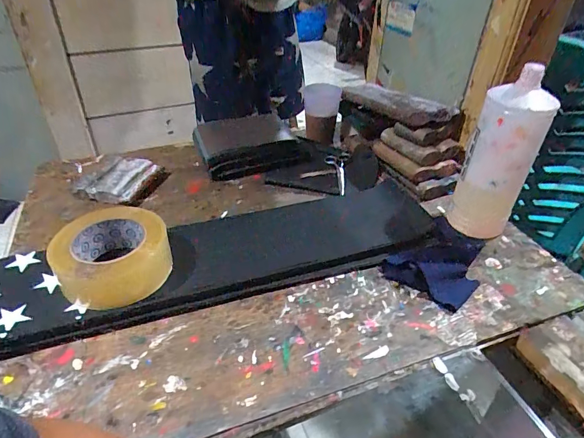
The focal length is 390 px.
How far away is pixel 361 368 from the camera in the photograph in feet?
1.37

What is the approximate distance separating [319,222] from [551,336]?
34.3 cm

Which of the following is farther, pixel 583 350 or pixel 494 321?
pixel 583 350

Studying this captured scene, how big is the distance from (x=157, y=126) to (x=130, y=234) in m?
0.89

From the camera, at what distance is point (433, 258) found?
1.726 ft

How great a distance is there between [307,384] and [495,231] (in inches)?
14.48

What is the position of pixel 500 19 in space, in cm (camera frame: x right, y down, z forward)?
(31.2, -29.7, 58.8)

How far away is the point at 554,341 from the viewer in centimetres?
45.2

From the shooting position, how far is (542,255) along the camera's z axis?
55.7 centimetres

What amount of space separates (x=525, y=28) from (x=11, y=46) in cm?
109.2

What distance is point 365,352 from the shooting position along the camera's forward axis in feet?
1.42

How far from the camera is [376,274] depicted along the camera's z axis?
0.53 meters

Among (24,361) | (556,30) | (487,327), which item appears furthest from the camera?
(556,30)

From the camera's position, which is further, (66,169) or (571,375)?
(66,169)

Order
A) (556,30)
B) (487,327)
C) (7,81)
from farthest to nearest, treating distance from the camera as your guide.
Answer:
(7,81), (556,30), (487,327)

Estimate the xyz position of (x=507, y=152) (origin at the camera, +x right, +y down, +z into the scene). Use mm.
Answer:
(272, -84, 497)

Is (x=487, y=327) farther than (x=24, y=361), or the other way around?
(x=487, y=327)

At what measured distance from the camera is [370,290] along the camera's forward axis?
505mm

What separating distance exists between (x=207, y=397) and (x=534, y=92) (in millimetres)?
500

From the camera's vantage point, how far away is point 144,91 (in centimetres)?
125.9

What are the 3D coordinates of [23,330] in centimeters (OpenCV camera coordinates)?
(-27.6, 11.5, 40.6)

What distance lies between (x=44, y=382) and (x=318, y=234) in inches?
15.98

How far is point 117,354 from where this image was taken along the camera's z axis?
1.368 ft
